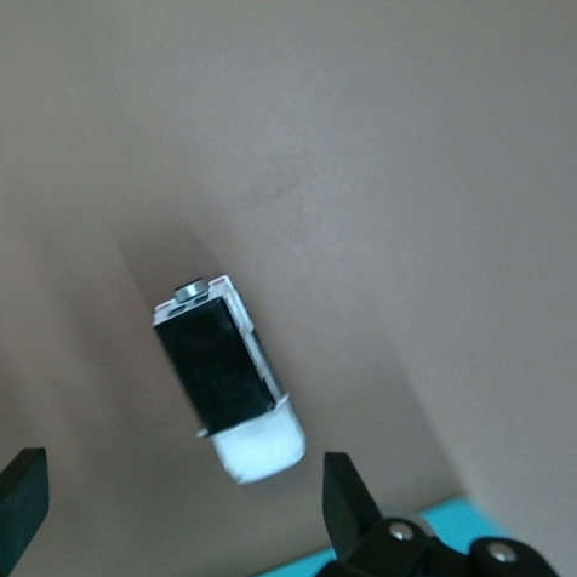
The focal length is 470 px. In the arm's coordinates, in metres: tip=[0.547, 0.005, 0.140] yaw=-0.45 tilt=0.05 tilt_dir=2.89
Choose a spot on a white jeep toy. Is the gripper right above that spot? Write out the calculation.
White jeep toy: at (226, 380)
Spot straight below the gripper: (207, 382)
Gap right in the picture ≈ 0.010 m
Gap up in the picture ≈ 0.002 m
Picture right, in the arm's axes = (cos(yaw), sin(yaw)) = (cos(-0.45), sin(-0.45)) = (0.900, -0.435)
Picture up, in the arm's axes = (-sin(yaw), cos(yaw)) = (0.435, 0.900)
Move = gap right × picture right + gap up × picture up = 0.010 × (0.900, -0.435) + 0.002 × (0.435, 0.900) = (0.010, -0.003) m
New position = tip + move = (0.547, 0.005) + (0.010, -0.003) = (0.557, 0.002) m
Length of the move = √(0.010² + (-0.003)²) = 0.010 m
Lined up (within 0.02 m)? 0.010 < 0.02, so yes
